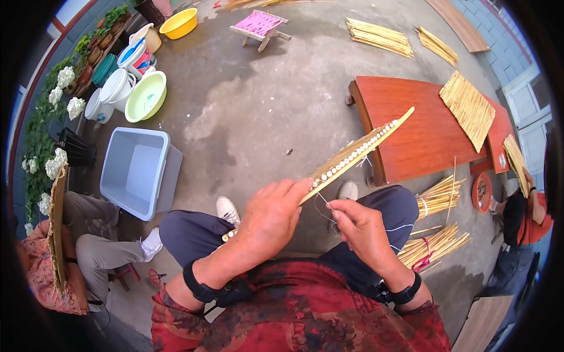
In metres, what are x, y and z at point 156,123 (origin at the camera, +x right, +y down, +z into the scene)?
(-0.769, -0.308, 0.872)

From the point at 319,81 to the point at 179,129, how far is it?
79.3 cm

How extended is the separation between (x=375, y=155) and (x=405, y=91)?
1.160 feet

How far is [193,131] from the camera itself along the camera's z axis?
0.842m

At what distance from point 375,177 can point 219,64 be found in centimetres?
102.4

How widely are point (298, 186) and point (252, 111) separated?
0.690 m

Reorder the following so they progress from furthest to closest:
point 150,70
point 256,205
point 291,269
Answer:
point 150,70 > point 291,269 > point 256,205

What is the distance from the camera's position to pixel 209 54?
90.7 cm

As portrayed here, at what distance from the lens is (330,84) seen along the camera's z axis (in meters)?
0.842

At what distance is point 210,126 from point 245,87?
0.276 m

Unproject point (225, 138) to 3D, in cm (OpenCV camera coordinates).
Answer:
(-26.8, -17.3, 81.9)

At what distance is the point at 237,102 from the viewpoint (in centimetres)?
85.3

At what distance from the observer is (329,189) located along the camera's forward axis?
76.5 centimetres

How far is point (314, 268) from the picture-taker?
1.138 feet

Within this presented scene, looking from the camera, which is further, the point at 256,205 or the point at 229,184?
the point at 229,184

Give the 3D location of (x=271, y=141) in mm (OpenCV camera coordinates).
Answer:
(-49, -149, 811)

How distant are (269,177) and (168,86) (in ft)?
3.019

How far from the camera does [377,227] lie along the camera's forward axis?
216 mm

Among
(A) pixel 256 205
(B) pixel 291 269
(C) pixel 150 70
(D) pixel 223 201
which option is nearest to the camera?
(A) pixel 256 205

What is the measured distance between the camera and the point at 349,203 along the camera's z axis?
0.253 metres

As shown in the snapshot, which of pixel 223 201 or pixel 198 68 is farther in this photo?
pixel 198 68

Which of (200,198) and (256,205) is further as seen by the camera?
(200,198)

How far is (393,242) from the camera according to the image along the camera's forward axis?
12.46 inches
